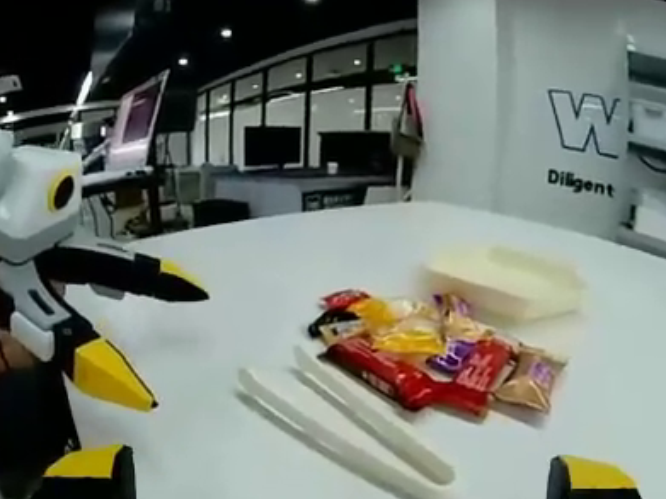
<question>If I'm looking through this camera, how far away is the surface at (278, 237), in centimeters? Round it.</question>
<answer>Its depth is about 64 cm.</answer>
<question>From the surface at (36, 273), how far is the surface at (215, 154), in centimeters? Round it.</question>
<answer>The distance is about 591 cm.</answer>
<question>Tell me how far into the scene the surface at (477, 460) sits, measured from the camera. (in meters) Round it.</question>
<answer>That's 0.16 m.</answer>
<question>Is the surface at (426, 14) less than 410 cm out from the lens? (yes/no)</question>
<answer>yes</answer>
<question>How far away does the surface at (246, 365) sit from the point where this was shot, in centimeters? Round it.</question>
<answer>Looks like 24 cm.</answer>
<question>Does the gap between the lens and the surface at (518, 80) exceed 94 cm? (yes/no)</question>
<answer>yes</answer>
